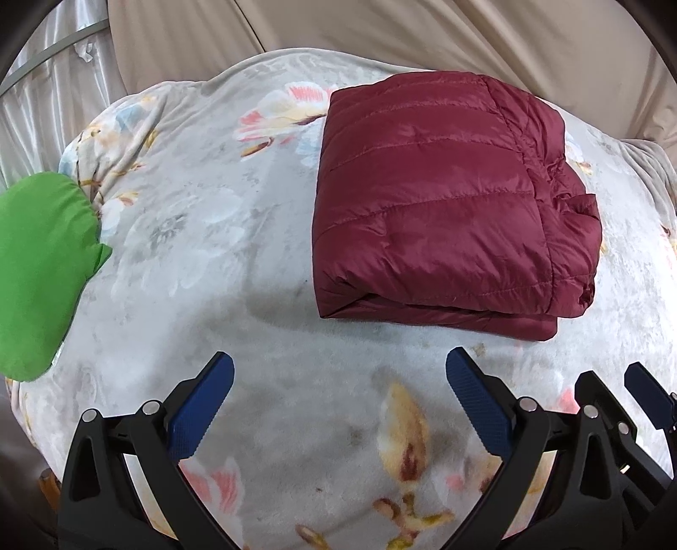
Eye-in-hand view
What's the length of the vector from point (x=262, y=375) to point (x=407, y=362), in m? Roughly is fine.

0.11 m

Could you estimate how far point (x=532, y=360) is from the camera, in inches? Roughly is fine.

7 in

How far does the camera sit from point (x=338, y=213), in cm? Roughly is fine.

17 cm

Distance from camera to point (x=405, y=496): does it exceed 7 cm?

yes

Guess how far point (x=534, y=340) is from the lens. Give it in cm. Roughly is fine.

18 cm

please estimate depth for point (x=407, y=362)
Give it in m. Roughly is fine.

0.18 m

